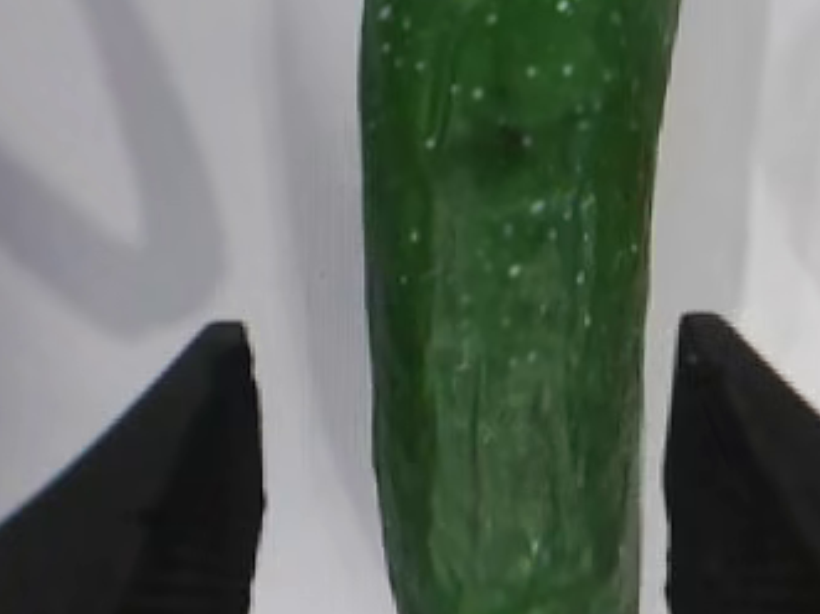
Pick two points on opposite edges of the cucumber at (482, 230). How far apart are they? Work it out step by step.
Physical span: about 4.3 cm
Edge pixels: (366, 223), (647, 242)
Span in the image = sqrt((647 - 366)^2 + (242 - 223)^2) = 282 px
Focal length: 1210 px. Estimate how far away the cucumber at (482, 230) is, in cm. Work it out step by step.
Depth = focal length * physical span / span in the image = 1210 * 4.3 / 282 = 18.5 cm
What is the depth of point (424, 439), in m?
0.187
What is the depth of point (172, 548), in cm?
8.9
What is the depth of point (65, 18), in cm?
23.0
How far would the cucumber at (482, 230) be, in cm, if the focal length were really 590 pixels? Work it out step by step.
Depth = focal length * physical span / span in the image = 590 * 4.3 / 282 = 9.0 cm
